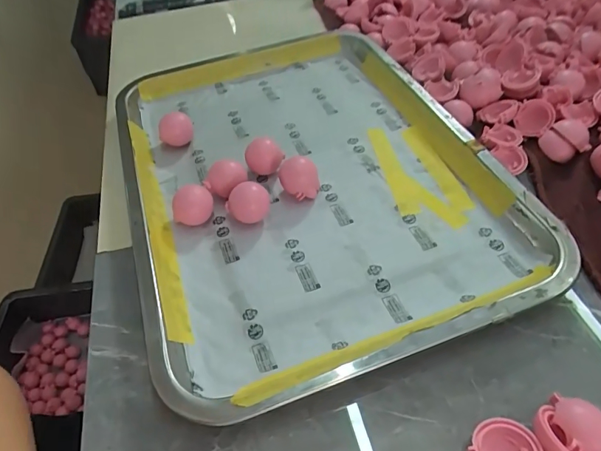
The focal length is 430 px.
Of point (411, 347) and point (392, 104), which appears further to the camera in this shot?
point (392, 104)

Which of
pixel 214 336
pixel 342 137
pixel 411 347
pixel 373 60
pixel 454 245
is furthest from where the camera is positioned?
pixel 373 60

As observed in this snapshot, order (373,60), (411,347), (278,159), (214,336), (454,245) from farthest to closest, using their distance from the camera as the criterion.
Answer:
(373,60)
(278,159)
(454,245)
(214,336)
(411,347)

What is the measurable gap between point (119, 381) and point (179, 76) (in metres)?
0.311

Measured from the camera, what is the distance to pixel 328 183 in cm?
33.9

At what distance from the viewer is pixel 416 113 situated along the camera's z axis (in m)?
0.383

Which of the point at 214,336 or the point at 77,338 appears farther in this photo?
the point at 77,338

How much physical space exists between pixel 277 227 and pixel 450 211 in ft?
0.415

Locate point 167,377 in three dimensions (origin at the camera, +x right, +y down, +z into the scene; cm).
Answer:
(-7.0, 7.9, 22.7)

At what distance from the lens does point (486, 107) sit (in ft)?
1.243

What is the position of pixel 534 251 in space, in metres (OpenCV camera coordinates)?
(0.150, 0.017, 0.278)

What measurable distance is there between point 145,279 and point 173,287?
2.0 cm

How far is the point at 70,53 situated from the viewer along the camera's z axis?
5.229ft

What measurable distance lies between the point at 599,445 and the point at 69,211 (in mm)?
1350

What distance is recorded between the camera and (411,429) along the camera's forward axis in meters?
0.225

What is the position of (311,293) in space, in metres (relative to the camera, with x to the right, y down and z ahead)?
(0.007, 0.044, 0.277)

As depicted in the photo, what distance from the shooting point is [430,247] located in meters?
0.297

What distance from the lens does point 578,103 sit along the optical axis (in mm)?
364

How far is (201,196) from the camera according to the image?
312mm

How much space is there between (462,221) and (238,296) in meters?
0.166

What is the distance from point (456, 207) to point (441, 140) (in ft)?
0.216

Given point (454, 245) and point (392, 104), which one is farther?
point (392, 104)

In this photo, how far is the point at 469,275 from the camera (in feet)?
0.915
